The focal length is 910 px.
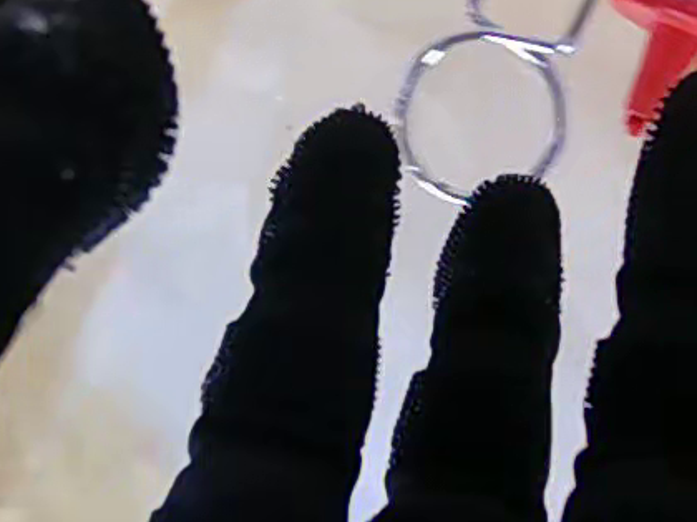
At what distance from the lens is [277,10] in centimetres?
41.6

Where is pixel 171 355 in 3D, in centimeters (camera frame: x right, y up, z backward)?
(-7.7, -4.1, -40.7)

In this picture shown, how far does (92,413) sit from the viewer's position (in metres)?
0.418

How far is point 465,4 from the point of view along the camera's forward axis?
1.306 feet

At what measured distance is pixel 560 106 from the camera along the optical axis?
0.380 m

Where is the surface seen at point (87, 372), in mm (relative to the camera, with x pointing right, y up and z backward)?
(-118, -49, -421)

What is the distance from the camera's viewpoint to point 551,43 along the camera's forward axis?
1.257 ft

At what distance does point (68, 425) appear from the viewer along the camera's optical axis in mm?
421

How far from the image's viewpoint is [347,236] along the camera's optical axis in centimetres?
12.6

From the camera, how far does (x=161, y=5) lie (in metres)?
0.431

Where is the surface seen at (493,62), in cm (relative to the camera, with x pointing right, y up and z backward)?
(6.4, 8.8, -39.2)

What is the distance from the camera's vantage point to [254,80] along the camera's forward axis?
1.353 feet
